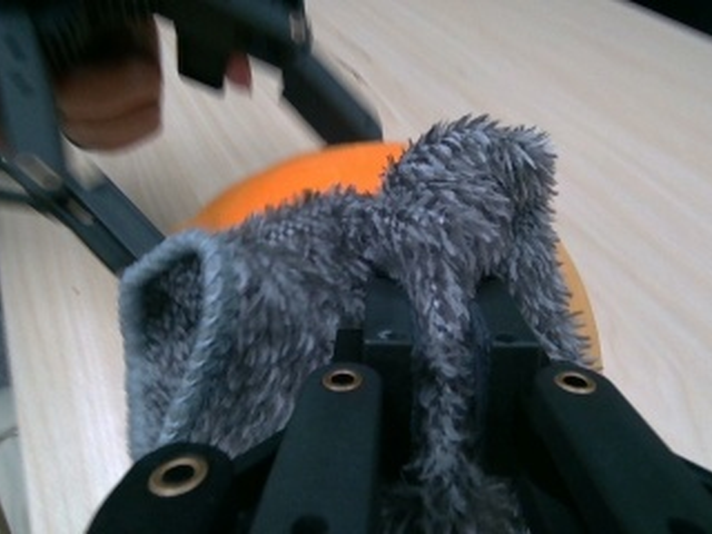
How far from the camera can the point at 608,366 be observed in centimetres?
21.3

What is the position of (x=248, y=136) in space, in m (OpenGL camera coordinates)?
(-0.073, 0.089, -0.333)

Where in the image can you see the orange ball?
(321, 183)

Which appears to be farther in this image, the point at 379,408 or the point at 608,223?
the point at 608,223

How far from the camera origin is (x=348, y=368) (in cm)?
7.2

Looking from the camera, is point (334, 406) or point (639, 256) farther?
point (639, 256)

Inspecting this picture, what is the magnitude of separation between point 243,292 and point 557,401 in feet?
0.18

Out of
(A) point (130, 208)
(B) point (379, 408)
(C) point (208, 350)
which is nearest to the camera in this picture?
(B) point (379, 408)

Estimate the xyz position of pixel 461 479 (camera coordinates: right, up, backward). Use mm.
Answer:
(17, -34, -76)

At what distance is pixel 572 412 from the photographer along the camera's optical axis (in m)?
0.06

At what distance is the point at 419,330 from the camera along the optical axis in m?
0.08

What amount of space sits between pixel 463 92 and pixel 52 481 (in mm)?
350

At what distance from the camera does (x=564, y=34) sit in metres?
0.44

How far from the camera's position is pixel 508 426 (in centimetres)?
7.4

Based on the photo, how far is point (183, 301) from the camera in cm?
9.9

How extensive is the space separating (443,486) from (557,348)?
3.7cm

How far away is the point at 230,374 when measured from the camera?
0.296 feet

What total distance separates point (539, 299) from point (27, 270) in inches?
10.24
